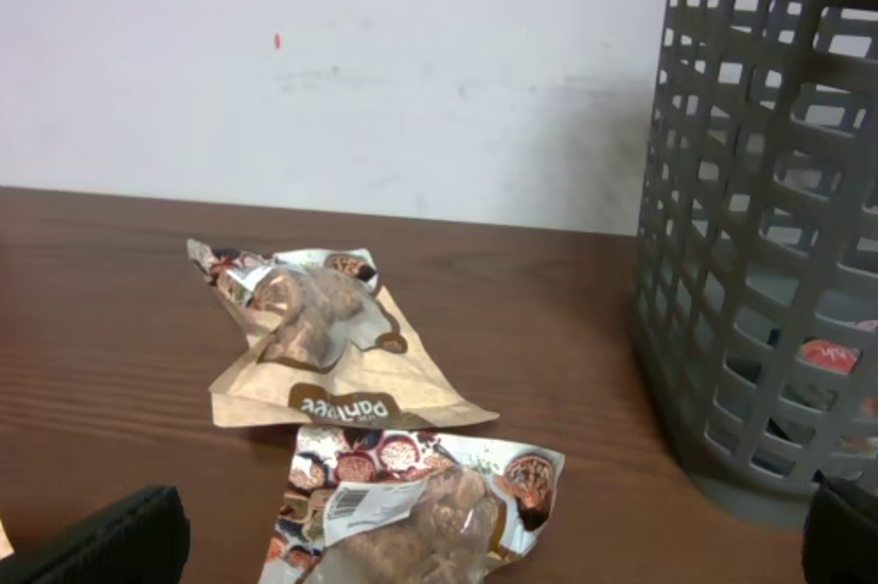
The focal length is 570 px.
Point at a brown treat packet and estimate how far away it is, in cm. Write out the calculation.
Position in the image: (414, 509)
Edges: (276, 527), (534, 541)
Size in the image = √((534 − 276)² + (541 − 527)²) = 258 px
Real size ≈ 12.0 cm
Distance from the camera = focal length × real size / size in the image = 570 × 12.0 / 258 = 26.5 cm
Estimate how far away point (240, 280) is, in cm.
38.9
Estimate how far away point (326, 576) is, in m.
0.246
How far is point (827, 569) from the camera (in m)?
0.083
